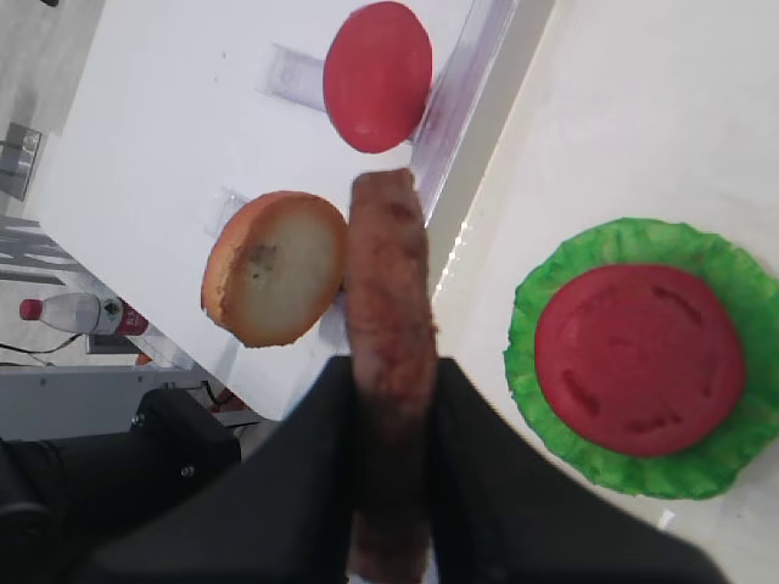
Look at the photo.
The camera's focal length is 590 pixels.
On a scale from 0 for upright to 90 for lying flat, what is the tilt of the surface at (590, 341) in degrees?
87
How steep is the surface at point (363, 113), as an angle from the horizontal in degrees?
76
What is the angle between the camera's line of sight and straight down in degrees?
35
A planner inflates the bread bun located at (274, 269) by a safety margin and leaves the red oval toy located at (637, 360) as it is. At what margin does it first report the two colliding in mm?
138
